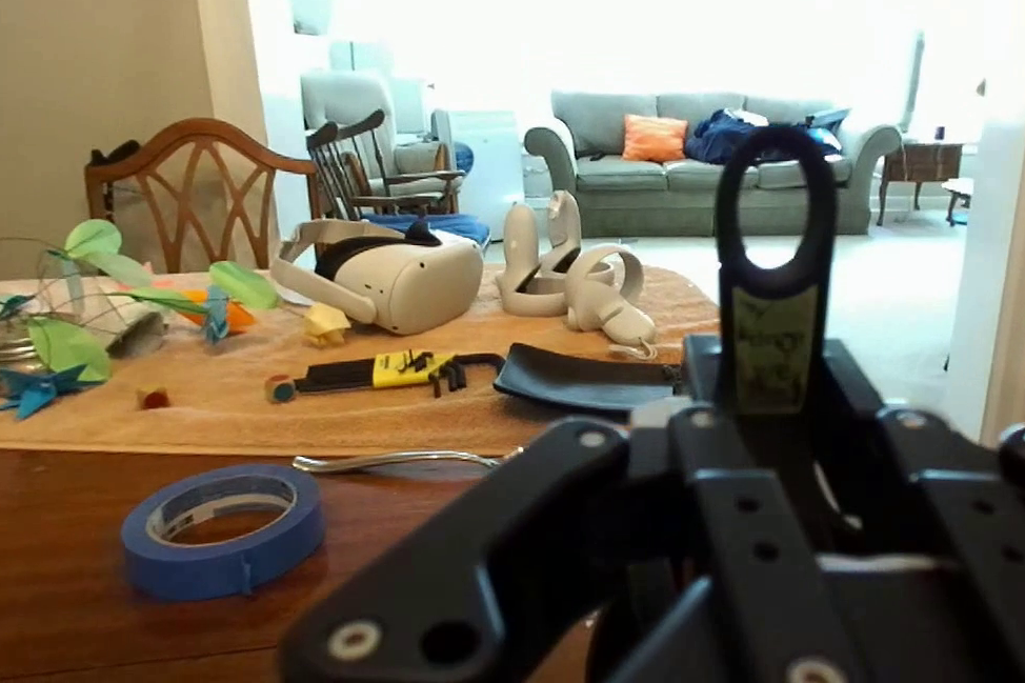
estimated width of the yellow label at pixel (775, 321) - 1.5cm
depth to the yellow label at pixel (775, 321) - 14.7cm
